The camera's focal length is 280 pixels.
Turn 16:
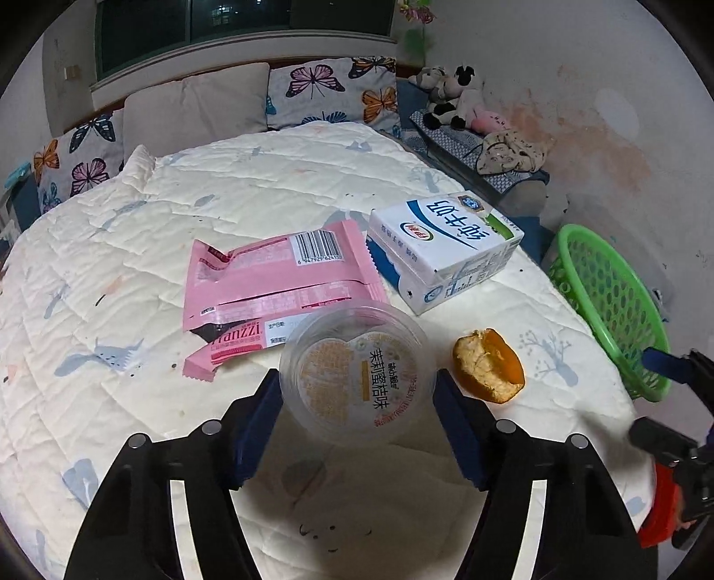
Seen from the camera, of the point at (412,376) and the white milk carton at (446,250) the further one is the white milk carton at (446,250).
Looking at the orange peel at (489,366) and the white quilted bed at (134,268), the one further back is the white quilted bed.
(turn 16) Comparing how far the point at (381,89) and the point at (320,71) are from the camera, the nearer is the point at (320,71).
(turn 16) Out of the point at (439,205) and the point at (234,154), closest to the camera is the point at (439,205).
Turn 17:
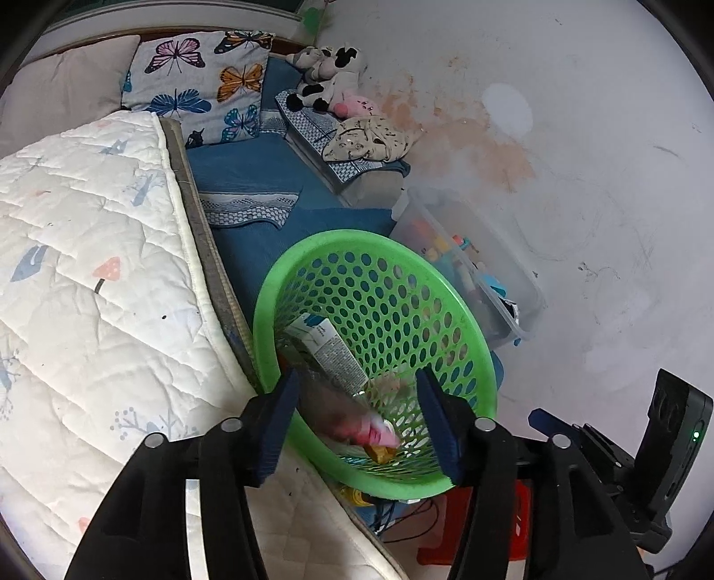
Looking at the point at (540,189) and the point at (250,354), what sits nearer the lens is the point at (250,354).
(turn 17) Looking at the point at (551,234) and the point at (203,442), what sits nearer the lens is the point at (203,442).
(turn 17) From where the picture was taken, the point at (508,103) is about 57.2 centimeters away.
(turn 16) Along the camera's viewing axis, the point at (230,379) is 13.7 centimeters out.
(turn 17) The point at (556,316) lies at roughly 66.8 centimeters from the camera.
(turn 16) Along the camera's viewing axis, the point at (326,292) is 14.8 centimeters out.
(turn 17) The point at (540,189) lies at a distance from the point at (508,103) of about 29.2 centimeters.
